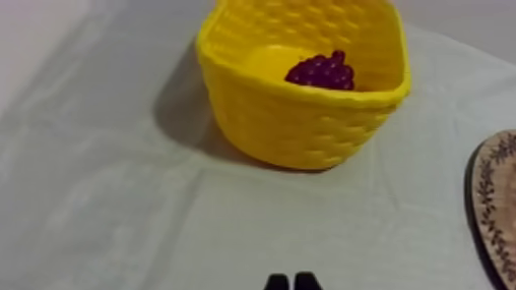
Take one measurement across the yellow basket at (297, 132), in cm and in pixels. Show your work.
Real size ~ 17.5 cm
Opposite edges: (205, 84), (410, 84)
Apparent size = 410 - 205 = 205 px
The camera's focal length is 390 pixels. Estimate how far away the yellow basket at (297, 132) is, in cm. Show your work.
Depth = focal length * real size / apparent size = 390 * 17.5 / 205 = 33.3 cm
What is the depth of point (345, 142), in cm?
34.8
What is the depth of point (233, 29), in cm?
41.3
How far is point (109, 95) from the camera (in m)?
0.420
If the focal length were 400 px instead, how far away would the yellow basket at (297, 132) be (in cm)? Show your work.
Depth = focal length * real size / apparent size = 400 * 17.5 / 205 = 34.1 cm
